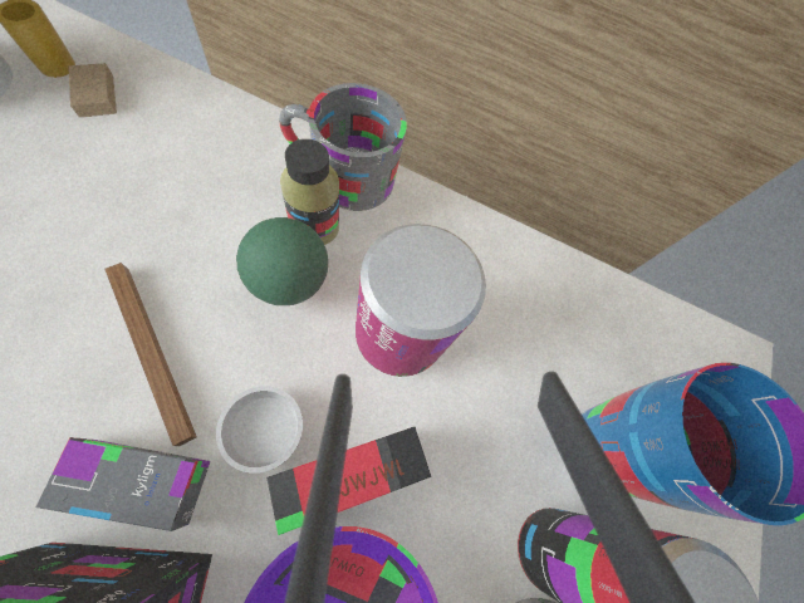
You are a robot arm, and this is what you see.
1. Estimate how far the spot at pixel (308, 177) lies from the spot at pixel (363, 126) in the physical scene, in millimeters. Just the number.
122
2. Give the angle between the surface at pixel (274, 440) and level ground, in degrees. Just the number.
0
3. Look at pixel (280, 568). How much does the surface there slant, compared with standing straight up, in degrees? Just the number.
32
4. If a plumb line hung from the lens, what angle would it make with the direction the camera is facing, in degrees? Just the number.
24
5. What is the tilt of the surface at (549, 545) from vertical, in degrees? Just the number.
0
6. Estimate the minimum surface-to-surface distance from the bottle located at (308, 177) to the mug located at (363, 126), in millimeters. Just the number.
5
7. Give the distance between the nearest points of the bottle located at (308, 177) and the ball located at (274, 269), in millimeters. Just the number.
3
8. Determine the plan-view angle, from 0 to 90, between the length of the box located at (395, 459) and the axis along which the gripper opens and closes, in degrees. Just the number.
18
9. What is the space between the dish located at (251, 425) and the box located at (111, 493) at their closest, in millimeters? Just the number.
11
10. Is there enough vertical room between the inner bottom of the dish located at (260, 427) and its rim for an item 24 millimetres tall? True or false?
false
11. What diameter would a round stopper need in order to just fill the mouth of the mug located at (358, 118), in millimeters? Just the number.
69
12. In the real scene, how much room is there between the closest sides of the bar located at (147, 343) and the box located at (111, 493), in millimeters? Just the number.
5
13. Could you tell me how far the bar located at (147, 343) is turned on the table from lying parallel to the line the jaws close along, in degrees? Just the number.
60
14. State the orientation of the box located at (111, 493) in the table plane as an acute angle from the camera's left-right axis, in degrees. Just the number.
10
